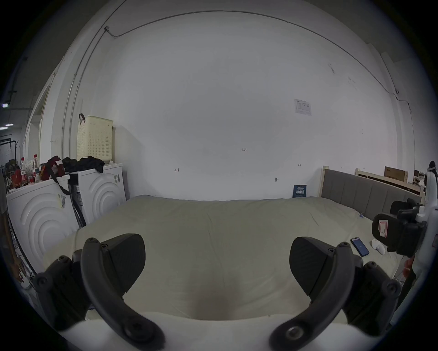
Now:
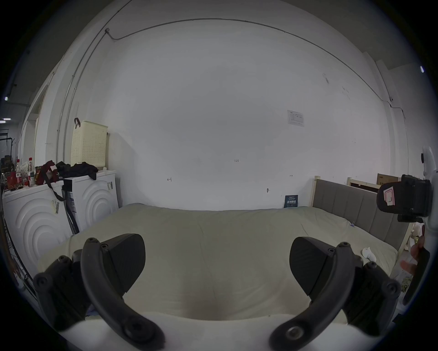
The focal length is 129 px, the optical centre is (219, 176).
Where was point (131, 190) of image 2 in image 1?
[139, 182]
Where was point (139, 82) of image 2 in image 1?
[143, 76]
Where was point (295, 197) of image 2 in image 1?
[304, 187]
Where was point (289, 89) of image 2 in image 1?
[295, 78]
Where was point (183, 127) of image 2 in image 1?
[190, 117]
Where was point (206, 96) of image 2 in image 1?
[211, 86]
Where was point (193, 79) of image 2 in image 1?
[198, 69]
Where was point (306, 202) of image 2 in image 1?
[315, 192]
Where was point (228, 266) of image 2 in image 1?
[238, 255]
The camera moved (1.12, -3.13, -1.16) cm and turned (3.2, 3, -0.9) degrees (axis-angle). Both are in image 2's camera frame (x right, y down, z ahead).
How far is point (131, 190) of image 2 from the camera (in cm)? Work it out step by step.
Same point in image 1: (139, 182)
Lens distortion: too large to triangulate
Depth ~ 119.2 cm
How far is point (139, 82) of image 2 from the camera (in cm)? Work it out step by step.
Same point in image 1: (143, 76)
Lens distortion: too large to triangulate
Depth ~ 105.6 cm
